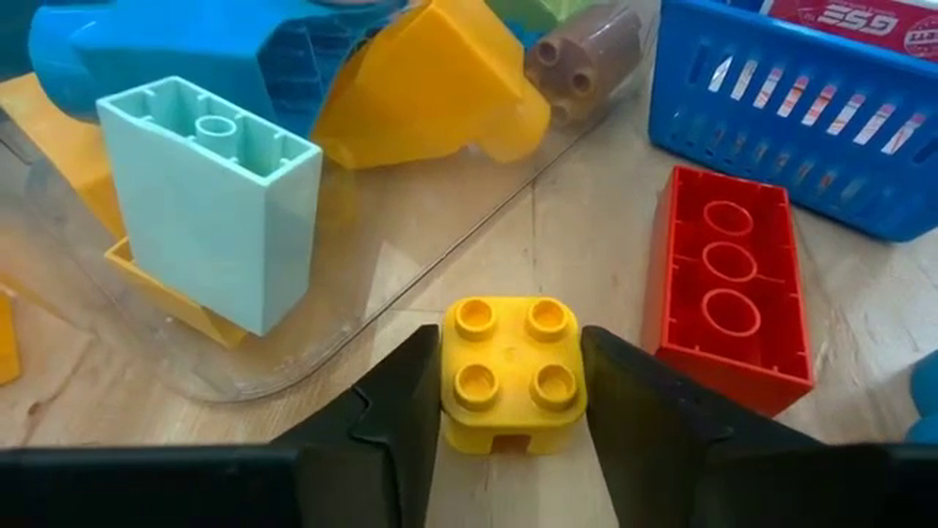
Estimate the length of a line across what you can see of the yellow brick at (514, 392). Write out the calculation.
True size ~ 3.2 cm
Edges: (514, 298), (514, 443)
Apparent size = 443 - 298 = 145 px
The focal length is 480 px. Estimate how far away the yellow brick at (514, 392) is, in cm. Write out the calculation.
Distance from the camera = focal length * true size / apparent size = 480 * 3.2 / 145 = 10.6 cm
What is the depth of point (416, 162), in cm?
17.4
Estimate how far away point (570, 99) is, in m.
0.172
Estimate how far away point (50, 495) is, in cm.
3.5
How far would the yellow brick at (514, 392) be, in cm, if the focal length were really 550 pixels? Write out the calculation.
Distance from the camera = focal length * true size / apparent size = 550 * 3.2 / 145 = 12.1 cm
